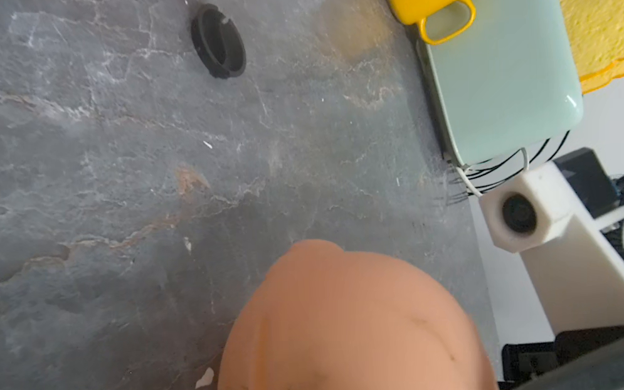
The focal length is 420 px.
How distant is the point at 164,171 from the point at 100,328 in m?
0.07

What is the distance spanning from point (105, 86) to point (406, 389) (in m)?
0.15

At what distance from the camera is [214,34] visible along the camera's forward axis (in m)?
0.23

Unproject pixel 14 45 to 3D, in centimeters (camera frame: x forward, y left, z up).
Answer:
(13.8, 10.0, 4.6)

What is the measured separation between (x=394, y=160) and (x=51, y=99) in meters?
0.35

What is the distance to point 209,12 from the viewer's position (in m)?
0.23

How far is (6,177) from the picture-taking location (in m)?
0.12

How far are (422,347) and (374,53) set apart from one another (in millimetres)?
406

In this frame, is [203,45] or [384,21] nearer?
[203,45]

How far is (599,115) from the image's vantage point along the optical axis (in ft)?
2.38

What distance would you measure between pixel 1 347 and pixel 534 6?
2.042 ft

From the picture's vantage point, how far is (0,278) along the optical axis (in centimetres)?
11.2

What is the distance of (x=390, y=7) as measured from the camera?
59.2cm

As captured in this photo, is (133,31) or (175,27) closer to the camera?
(133,31)

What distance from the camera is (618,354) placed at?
0.439 ft

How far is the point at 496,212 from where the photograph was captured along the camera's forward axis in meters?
0.22

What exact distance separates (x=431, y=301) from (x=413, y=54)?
1.819ft

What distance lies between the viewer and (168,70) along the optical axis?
200mm

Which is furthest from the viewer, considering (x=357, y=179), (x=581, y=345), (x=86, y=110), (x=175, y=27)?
(x=357, y=179)

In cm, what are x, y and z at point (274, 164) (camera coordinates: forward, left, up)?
(25.7, 2.4, 1.5)

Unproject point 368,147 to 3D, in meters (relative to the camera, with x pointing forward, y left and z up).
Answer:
(0.402, -0.049, 0.038)

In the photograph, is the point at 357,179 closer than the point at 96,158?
No

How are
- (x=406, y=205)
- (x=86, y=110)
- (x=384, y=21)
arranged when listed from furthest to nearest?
(x=384, y=21), (x=406, y=205), (x=86, y=110)
